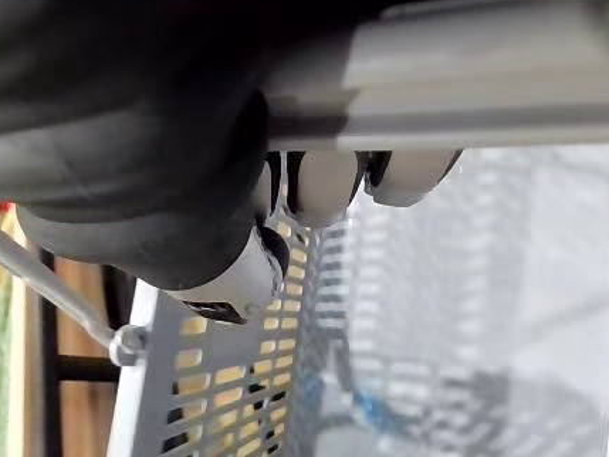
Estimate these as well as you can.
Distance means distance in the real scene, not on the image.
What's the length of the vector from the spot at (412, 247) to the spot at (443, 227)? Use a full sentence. Going straight from the spot at (412, 247) to the spot at (443, 227) covers 2.4 centimetres.
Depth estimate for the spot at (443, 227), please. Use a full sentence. From where the picture was taken, the spot at (443, 227) is about 31.7 centimetres away.
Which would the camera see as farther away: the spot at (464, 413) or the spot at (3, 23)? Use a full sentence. Out of the spot at (464, 413) and the spot at (3, 23), the one further from the camera is the spot at (464, 413).
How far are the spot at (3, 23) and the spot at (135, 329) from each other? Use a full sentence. The 3D distance between the spot at (3, 23) and the spot at (135, 329) comes to 16.7 centimetres.
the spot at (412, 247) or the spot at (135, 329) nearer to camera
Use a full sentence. Between the spot at (412, 247) and the spot at (135, 329), the one more in the foreground is the spot at (135, 329).
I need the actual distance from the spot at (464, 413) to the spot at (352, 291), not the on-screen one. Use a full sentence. The segment joining the spot at (464, 413) and the spot at (352, 291) has a length of 11.2 centimetres.
